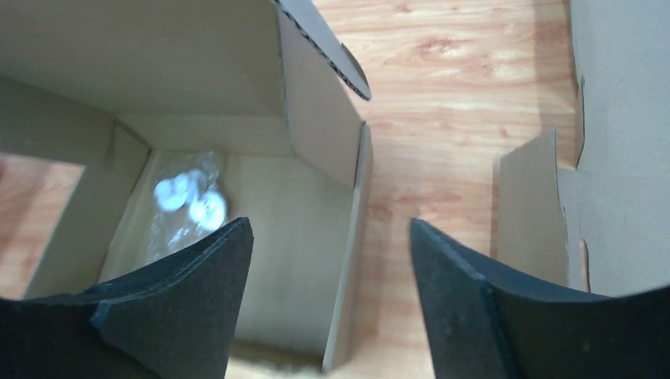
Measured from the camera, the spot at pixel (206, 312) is 9.7 cm away.
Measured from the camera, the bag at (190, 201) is 33.7 cm away.
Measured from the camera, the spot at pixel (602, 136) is 29.2 cm away.
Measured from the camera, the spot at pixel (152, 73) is 22.2 cm away.
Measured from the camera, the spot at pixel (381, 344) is 26.1 cm away.
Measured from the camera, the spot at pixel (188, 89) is 24.2 cm away.
